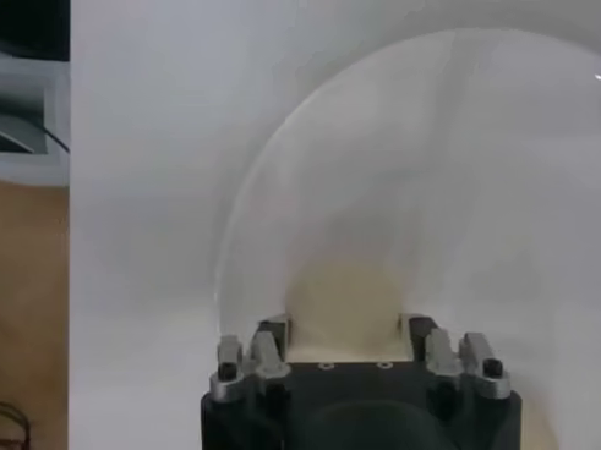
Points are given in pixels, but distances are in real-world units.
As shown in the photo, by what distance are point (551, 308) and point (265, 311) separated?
181 millimetres

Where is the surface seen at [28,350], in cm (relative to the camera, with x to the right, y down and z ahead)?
(-67.7, 31.4, 105.3)

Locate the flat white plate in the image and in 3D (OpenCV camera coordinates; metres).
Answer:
[520, 171], at (0.137, -0.033, 0.243)

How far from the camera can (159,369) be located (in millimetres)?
255

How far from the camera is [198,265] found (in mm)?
252

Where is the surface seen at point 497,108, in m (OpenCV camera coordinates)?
(0.120, -0.071, 0.239)

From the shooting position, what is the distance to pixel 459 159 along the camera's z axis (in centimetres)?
24.4

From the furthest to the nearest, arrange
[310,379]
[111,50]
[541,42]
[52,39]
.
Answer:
[52,39], [111,50], [541,42], [310,379]

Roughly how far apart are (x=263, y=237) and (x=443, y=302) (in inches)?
4.67

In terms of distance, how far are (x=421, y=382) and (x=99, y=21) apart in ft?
0.869

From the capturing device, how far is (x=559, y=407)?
24.8cm

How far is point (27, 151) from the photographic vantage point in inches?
30.98

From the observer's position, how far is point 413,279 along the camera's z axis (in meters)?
0.248

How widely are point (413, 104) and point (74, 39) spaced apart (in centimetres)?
20.6

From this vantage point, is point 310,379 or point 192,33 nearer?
point 310,379

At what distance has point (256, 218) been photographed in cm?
24.1

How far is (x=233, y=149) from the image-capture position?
25.0 cm

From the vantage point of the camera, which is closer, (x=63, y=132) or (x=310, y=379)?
(x=310, y=379)
